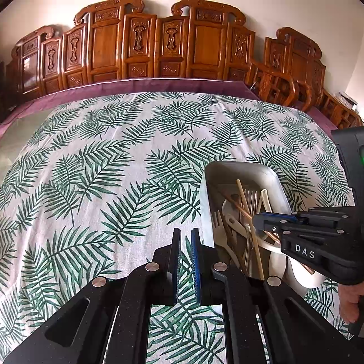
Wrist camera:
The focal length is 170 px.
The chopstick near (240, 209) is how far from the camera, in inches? 9.6in
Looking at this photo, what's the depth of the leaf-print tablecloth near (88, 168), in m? 0.294m
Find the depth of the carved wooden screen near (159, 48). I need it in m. 0.890m
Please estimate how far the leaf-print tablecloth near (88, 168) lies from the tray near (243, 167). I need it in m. 0.275m
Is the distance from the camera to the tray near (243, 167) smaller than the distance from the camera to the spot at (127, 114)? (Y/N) Y
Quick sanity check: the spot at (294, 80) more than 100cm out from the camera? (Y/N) N
